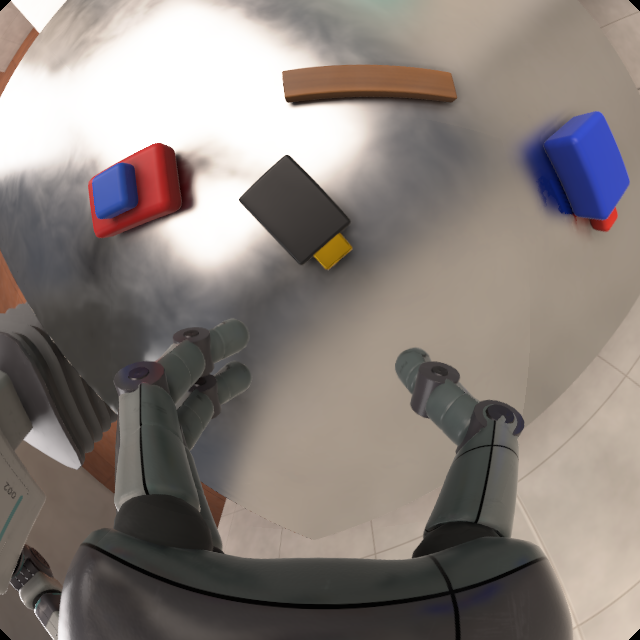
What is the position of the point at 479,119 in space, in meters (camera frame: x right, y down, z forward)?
(0.139, -0.175, 0.158)

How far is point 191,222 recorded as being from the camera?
195 mm

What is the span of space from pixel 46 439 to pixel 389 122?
0.767 metres

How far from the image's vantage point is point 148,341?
235 millimetres

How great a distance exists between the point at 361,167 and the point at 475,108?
128 mm

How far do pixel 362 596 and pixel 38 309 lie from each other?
446 millimetres

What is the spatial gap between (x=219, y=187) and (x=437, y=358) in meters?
0.245

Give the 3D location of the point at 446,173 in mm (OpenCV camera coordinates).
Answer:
(103, -120, 179)

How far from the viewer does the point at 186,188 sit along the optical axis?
0.185 metres

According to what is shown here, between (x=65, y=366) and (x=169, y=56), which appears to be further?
(x=65, y=366)

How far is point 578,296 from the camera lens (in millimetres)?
212

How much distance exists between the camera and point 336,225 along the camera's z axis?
7.11 inches

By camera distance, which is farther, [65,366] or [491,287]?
[65,366]

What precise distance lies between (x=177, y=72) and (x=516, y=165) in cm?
32.1

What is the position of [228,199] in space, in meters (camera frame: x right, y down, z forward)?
(-0.073, -0.096, 0.190)

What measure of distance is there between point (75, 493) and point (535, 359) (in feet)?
11.702

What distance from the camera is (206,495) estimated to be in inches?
67.57

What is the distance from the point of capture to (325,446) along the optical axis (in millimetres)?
278

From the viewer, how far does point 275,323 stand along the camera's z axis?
22.6 cm

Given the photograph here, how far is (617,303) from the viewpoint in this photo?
0.212 meters

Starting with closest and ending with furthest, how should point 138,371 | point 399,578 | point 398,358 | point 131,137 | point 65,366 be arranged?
1. point 399,578
2. point 138,371
3. point 398,358
4. point 131,137
5. point 65,366

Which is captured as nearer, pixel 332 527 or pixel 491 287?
pixel 491 287

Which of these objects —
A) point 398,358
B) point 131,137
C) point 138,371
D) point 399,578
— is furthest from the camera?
point 131,137
